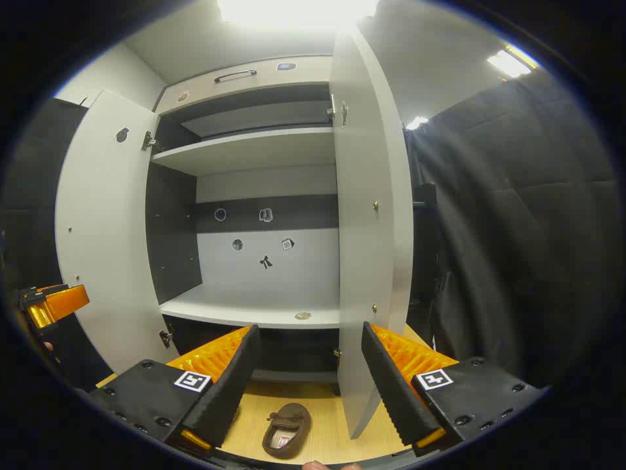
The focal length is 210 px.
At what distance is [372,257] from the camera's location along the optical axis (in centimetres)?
17.1

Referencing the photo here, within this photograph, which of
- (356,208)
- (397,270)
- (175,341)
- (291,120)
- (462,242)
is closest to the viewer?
(397,270)

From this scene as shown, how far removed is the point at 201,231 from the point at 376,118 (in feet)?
2.32

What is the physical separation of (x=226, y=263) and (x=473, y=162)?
1.14 meters

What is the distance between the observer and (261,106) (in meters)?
0.47

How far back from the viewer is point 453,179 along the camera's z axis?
2.717 ft

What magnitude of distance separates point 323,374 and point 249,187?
67.1 centimetres

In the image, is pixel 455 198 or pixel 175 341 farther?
pixel 455 198

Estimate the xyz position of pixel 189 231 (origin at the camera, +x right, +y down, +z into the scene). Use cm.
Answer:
(-41.9, -1.6, 61.8)

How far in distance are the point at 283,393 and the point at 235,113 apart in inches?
36.98

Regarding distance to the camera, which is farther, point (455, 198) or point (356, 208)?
point (455, 198)

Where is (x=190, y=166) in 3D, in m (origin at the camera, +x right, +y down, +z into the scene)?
(-0.369, -0.236, 0.518)

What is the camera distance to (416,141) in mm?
1083

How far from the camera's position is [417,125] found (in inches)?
41.43

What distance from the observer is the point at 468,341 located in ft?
2.07

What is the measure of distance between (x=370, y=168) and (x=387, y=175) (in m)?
0.04

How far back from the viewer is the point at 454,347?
69.1 cm

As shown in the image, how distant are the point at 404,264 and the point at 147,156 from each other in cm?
59.2

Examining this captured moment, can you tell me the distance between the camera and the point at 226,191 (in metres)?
0.66

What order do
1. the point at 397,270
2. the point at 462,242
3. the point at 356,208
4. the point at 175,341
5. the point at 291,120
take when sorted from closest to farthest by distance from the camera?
the point at 397,270, the point at 356,208, the point at 175,341, the point at 291,120, the point at 462,242

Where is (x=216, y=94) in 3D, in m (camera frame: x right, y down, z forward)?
(-0.238, -0.397, 0.362)

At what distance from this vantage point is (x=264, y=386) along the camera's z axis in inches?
17.92

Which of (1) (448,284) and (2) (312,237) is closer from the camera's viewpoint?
(2) (312,237)
